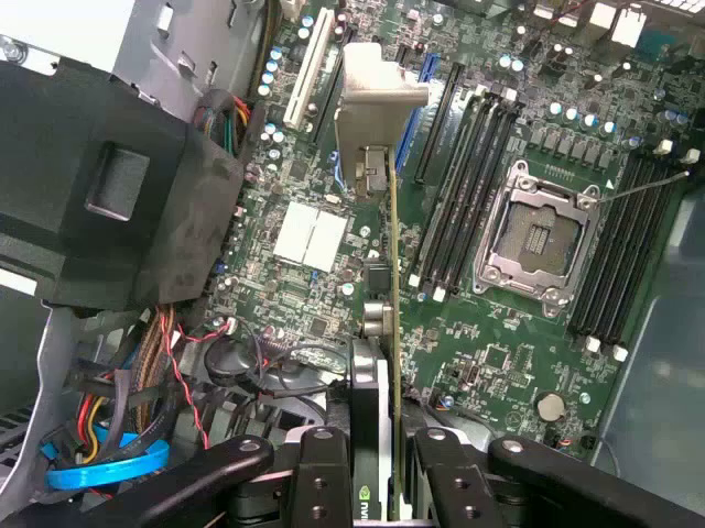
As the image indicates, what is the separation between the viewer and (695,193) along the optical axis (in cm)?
34.4

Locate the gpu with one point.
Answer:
[393, 276]

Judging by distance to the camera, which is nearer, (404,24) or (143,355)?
(143,355)

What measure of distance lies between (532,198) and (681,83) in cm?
16.0

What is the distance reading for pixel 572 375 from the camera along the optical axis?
34.8cm

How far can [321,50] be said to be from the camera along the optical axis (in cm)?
35.7

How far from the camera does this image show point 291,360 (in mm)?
353

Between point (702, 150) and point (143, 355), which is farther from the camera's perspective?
point (702, 150)

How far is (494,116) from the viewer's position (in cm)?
35.8

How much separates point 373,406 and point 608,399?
0.300 metres

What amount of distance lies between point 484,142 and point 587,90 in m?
0.099

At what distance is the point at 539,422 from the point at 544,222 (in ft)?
0.534

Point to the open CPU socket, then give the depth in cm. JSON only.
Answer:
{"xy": [540, 231], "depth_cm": 35.7}

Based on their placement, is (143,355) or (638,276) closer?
(143,355)

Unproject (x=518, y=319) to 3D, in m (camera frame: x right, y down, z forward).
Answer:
(0.137, 0.042, 0.357)

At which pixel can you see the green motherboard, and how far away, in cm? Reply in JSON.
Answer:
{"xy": [310, 298], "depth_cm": 35.5}

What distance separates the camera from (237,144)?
35.6cm

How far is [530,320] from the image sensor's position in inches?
14.02

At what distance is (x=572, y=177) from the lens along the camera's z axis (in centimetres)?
35.8

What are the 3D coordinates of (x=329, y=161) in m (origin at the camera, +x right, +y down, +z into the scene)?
(-0.018, -0.089, 0.357)
